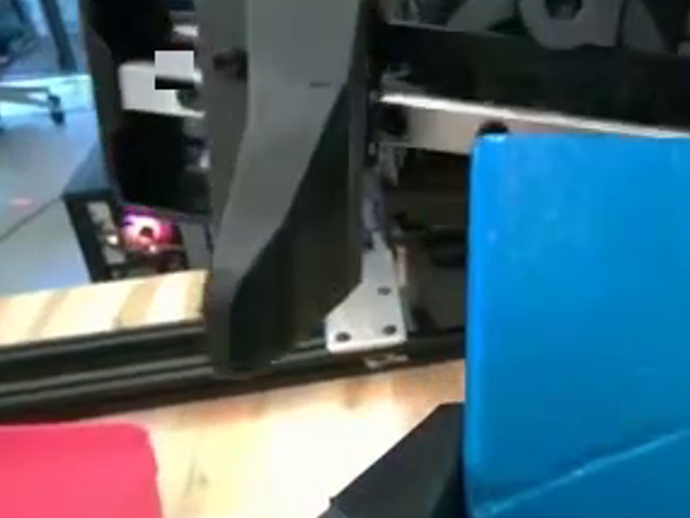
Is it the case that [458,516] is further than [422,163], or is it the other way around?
[422,163]

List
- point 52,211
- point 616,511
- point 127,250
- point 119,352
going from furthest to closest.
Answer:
point 52,211, point 127,250, point 119,352, point 616,511

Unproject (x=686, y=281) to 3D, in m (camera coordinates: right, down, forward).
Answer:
(0.037, 0.002, 0.080)

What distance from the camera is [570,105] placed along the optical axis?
152 mm

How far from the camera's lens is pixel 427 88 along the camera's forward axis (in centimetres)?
15.8

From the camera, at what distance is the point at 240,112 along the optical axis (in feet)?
0.474

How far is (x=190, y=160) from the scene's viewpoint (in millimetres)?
186

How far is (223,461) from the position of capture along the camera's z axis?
46.1 cm

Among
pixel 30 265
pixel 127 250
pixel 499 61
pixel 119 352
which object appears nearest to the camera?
pixel 499 61

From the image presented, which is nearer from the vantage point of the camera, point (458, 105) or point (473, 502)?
point (473, 502)

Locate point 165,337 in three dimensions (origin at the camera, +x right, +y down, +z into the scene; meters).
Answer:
(-0.115, 0.053, 0.553)

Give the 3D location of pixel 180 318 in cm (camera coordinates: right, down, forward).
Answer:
(-11.6, 4.4, 60.9)

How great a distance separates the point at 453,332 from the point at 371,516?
17.55 inches

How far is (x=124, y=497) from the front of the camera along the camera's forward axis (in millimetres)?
352

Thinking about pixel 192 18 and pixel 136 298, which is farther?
pixel 136 298

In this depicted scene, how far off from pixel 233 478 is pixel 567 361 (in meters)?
0.390

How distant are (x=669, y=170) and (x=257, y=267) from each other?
0.163 ft

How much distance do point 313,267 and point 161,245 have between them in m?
1.766

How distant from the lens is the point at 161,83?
0.563 ft

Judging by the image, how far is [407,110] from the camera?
0.154m

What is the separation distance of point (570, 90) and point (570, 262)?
0.257ft

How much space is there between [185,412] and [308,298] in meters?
0.420

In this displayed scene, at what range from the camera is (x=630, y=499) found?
7.7cm
